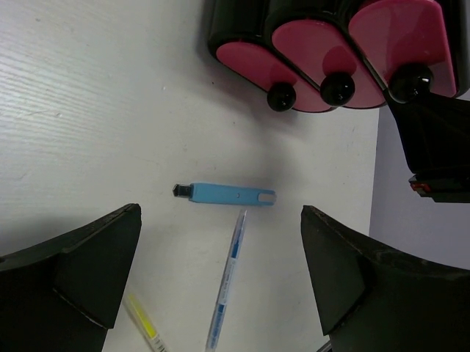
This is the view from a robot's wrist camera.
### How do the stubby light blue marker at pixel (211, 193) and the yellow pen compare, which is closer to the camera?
The yellow pen.

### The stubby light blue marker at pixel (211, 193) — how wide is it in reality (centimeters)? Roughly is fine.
Approximately 2 cm.

